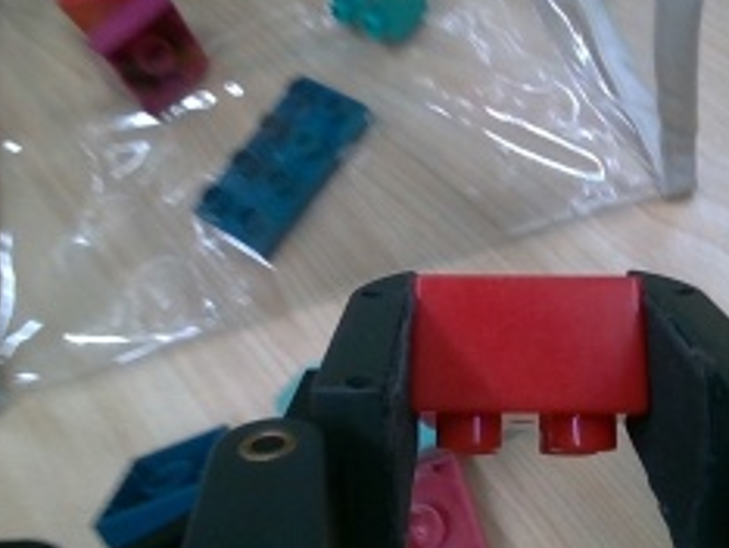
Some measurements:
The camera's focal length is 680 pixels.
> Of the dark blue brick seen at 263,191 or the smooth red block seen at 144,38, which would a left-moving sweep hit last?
The smooth red block
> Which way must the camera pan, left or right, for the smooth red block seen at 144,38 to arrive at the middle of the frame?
Left
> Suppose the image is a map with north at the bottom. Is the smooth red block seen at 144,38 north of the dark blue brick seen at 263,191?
No
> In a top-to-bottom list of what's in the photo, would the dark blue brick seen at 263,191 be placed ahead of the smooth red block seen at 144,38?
No
